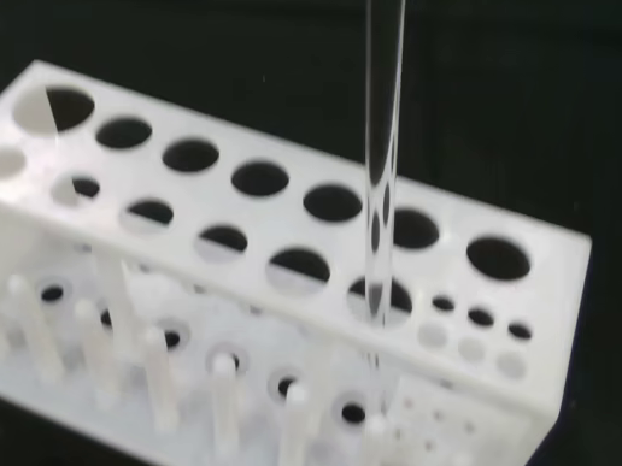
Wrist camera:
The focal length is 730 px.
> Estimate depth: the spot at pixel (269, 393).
0.311 metres.
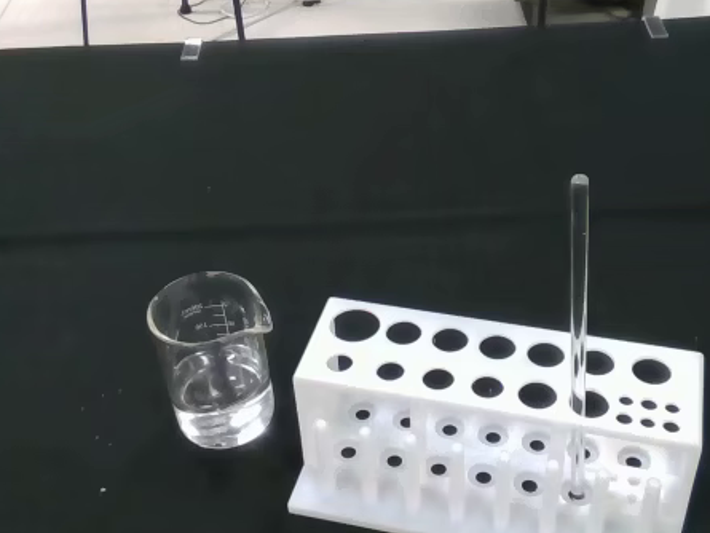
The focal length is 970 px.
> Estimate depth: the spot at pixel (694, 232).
0.778 metres.
